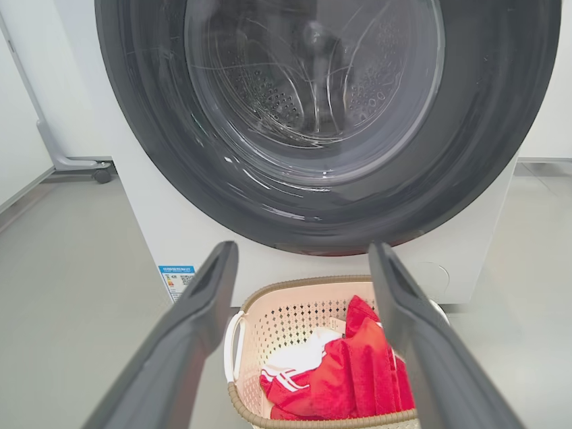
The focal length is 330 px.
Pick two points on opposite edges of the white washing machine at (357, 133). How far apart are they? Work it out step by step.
Real size ≈ 52.0 cm
Opposite edges: (102, 133), (526, 133)
Apparent size = 526 - 102 = 424 px
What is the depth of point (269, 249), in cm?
53.5
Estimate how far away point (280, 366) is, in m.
0.514
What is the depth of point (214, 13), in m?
0.385
